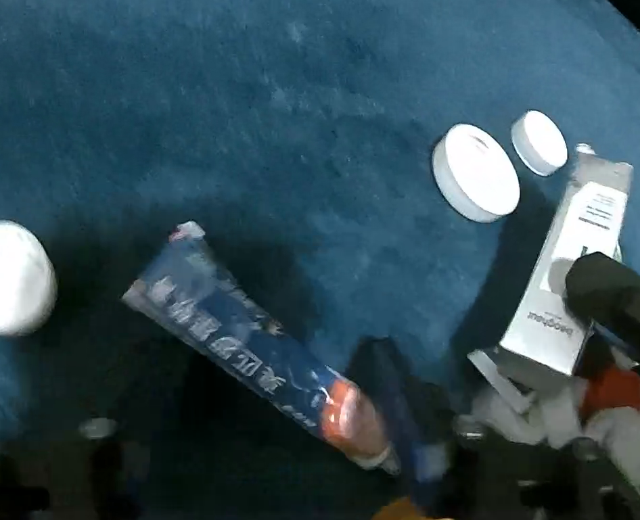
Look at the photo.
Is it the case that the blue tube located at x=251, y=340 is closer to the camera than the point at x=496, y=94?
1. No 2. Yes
2. Yes
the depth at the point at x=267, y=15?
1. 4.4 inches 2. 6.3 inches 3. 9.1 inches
2. 6.3 inches
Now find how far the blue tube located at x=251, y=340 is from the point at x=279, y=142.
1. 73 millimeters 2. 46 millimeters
1. 73 millimeters
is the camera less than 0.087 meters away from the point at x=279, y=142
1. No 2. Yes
1. No
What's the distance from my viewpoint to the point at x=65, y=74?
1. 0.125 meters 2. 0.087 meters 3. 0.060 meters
1. 0.125 meters
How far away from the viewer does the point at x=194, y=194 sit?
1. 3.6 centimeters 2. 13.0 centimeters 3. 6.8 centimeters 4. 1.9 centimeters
2. 13.0 centimeters
